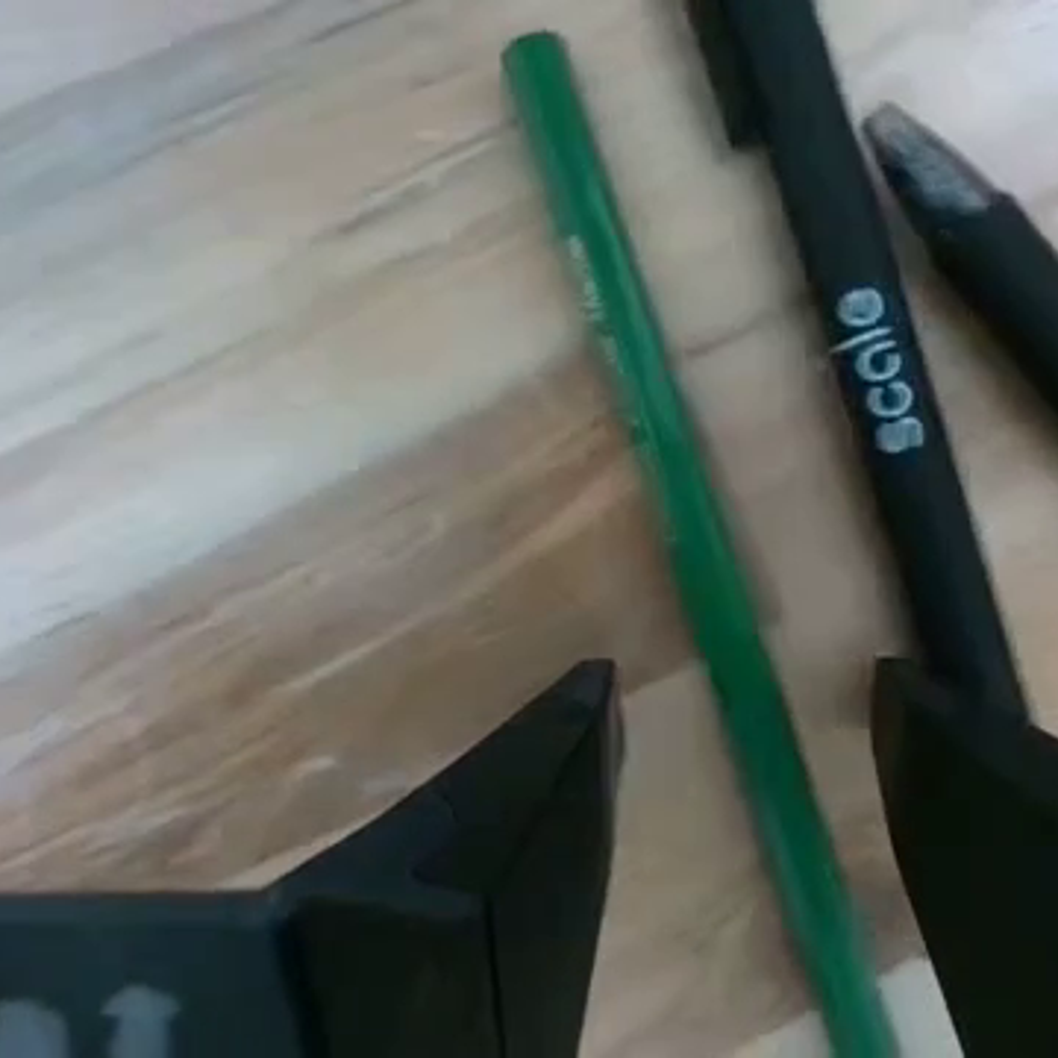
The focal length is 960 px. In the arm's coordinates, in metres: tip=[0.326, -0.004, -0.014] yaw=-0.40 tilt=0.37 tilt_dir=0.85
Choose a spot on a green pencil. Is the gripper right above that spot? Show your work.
Green pencil: at (715, 598)
Spot straight below the gripper: (737, 703)
Gap right in the image ≈ -0.003 m
Gap up in the image ≈ 0.012 m
Image right, in the arm's axes = (cos(yaw), sin(yaw)) = (cos(-0.40), sin(-0.40)) = (0.921, -0.389)
Image up, in the arm's axes = (-sin(yaw), cos(yaw)) = (0.389, 0.921)
Move = gap right × image right + gap up × image up = -0.003 × (0.921, -0.389) + 0.012 × (0.389, 0.921) = (0.002, 0.012) m
Target = tip + move = (0.326, -0.004) + (0.002, 0.012) = (0.328, 0.008) m
Distance to move = √(0.002² + 0.012²) = 0.012 m
Lined up (within 0.02 m)? 0.012 < 0.02, so yes
